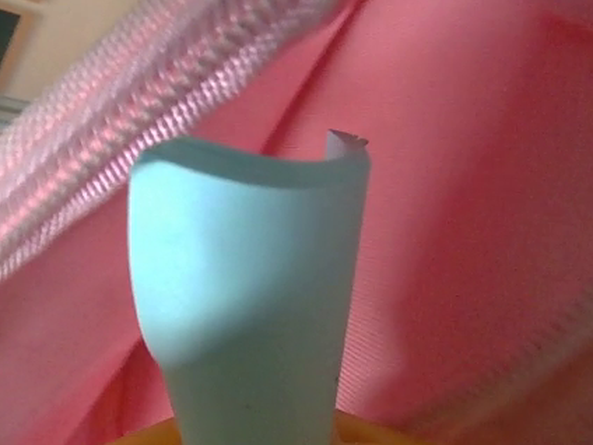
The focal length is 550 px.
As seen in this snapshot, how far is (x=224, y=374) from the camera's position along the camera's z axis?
6.1 cm

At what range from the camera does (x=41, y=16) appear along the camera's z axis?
548 millimetres

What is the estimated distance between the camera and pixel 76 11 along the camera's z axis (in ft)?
1.77

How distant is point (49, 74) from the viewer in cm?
66.7

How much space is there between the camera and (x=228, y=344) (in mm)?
60

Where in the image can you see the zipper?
(151, 104)
